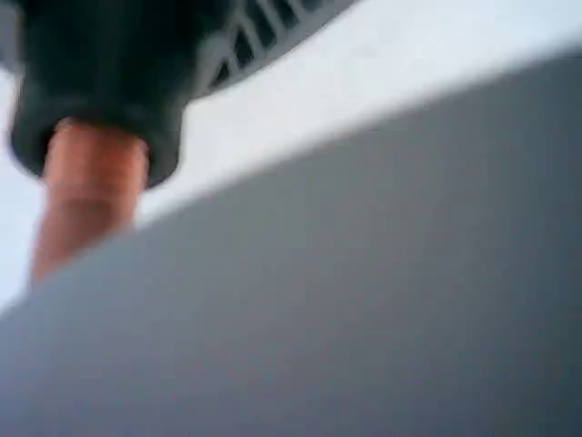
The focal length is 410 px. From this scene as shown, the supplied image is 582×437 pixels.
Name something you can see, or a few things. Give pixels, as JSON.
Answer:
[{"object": "dark sleeve", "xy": [92, 81]}]

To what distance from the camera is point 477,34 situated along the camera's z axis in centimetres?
39.4
